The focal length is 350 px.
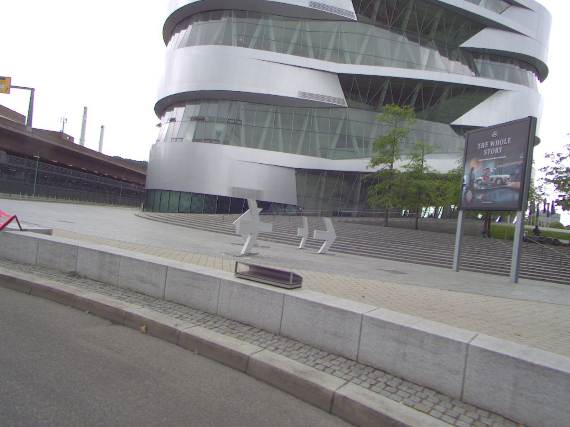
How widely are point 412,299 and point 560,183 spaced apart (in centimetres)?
3596

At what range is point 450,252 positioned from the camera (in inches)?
886

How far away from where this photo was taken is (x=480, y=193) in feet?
51.1

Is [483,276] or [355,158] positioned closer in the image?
[483,276]

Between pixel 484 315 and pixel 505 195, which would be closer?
pixel 484 315

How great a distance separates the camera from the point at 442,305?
23.2 ft

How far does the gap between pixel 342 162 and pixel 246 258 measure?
48065 millimetres

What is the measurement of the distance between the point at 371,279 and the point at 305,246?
13.2m

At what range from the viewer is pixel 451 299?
788 cm

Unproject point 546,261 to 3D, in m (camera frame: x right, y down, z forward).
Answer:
(16.44, 2.92, 21.70)

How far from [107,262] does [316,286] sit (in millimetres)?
4040

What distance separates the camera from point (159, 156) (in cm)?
5985

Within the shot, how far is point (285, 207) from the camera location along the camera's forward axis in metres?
56.9

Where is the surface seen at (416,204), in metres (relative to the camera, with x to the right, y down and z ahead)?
(14.28, -0.90, 37.85)

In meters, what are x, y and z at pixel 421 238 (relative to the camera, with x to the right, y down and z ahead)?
(11.00, 1.92, 28.02)

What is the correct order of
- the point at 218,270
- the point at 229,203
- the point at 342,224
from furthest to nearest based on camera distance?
the point at 229,203 → the point at 342,224 → the point at 218,270

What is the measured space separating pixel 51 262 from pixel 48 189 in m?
71.7

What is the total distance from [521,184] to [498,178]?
103cm

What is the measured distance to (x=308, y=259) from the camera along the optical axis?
12.9 m

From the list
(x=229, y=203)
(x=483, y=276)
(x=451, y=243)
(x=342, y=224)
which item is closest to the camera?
(x=483, y=276)

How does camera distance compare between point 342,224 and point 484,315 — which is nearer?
point 484,315

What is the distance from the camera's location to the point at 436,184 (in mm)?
36476

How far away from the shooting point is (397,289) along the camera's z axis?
822 centimetres
